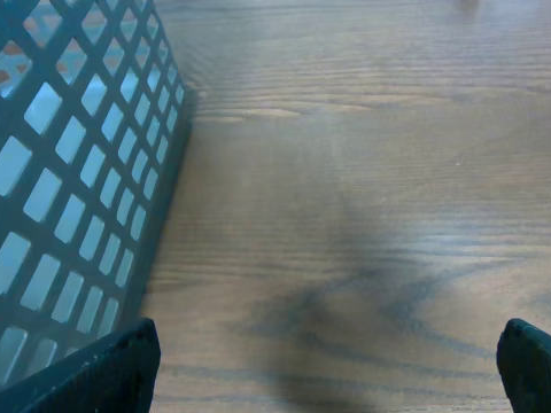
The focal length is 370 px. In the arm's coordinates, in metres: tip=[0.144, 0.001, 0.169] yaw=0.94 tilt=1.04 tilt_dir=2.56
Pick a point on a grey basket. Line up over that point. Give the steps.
Grey basket: pixel (74, 125)
Spot straight below the gripper: (349, 408)
Gap right in the image ≈ -0.144 m
Gap up in the image ≈ 0.125 m
Image right, in the arm's axes = (cos(yaw), sin(yaw)) = (cos(0.94), sin(0.94)) = (0.590, 0.808)
Image up, in the arm's axes = (-sin(yaw), cos(yaw)) = (-0.808, 0.590)
Move = gap right * image right + gap up * image up = -0.144 * (0.590, 0.808) + 0.125 * (-0.808, 0.590) = (-0.186, -0.043) m
Goal = tip + move = (0.144, 0.001) + (-0.186, -0.043) = (-0.042, -0.042) m
Length of the move = sqrt((-0.186)^2 + (-0.043)^2) = 0.191 m
Lined up before moving (within 0.02 m)? 0.191 >= 0.02, so no
